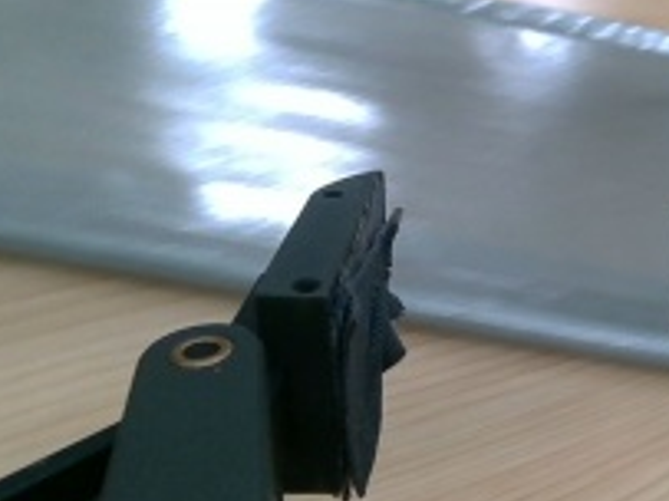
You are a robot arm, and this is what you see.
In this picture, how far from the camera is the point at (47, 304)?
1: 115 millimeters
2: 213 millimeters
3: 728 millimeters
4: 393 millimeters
2
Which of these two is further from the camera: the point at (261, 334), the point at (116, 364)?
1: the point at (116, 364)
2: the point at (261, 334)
1
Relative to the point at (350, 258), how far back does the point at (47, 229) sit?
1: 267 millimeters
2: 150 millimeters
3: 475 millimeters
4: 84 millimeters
2
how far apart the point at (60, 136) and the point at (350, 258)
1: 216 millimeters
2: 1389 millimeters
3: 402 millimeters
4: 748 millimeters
1
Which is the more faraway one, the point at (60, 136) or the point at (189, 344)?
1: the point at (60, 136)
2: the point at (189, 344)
1
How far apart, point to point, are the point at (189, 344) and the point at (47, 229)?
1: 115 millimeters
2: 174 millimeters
2
